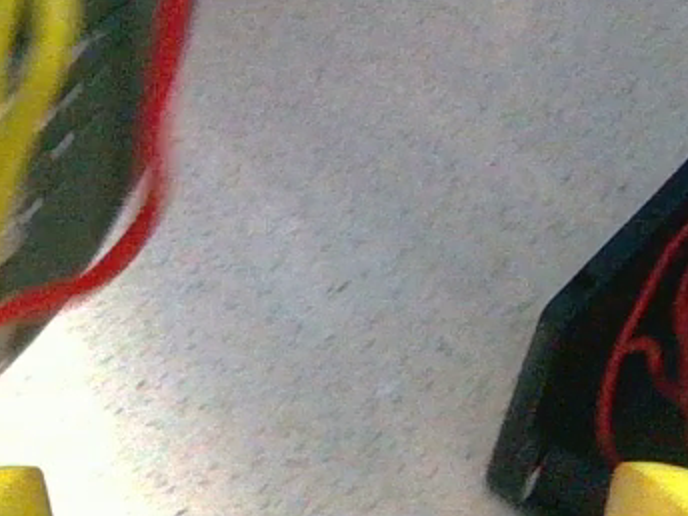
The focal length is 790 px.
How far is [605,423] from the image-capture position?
0.815ft

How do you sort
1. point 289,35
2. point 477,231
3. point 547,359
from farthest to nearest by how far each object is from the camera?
point 289,35 > point 477,231 > point 547,359

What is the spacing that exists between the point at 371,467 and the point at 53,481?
14.3cm

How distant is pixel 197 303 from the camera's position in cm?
39.6

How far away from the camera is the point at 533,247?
1.196 feet

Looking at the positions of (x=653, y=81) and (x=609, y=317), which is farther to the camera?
(x=653, y=81)

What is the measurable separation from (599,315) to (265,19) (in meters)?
0.418

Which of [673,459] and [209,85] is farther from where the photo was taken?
[209,85]

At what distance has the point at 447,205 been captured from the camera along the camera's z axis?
398mm

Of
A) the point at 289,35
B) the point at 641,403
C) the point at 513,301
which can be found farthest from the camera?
the point at 289,35

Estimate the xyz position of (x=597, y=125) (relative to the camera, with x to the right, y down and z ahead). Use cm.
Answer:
(13.2, -7.0, 41.0)

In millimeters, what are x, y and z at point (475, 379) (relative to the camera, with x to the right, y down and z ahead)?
(53, 49, 325)

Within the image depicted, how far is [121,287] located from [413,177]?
0.550 feet

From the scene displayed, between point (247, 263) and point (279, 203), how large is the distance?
0.044m

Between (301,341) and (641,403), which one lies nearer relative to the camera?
(641,403)

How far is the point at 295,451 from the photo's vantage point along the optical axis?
32.4 cm

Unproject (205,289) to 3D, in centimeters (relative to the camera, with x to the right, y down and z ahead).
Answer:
(-7.1, 1.6, 40.2)

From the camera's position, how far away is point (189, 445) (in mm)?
339

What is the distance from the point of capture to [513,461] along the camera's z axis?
0.823 ft

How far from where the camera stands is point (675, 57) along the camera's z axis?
43.1cm

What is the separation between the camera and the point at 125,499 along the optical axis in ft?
1.078

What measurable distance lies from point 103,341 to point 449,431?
0.606ft

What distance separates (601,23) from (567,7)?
0.030 m
